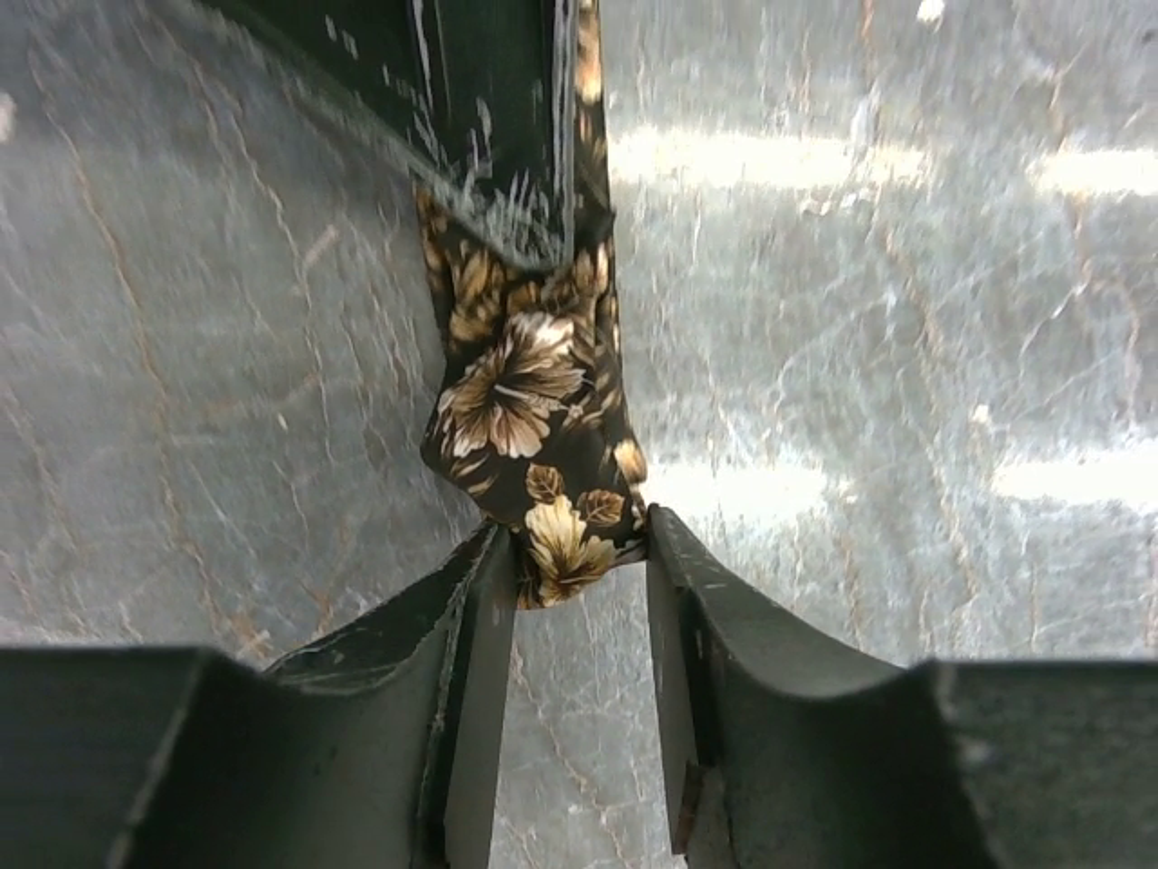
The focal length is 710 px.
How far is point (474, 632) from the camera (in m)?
0.089
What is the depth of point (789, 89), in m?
0.163
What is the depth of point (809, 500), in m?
0.183
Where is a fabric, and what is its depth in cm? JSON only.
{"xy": [529, 429], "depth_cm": 13.2}
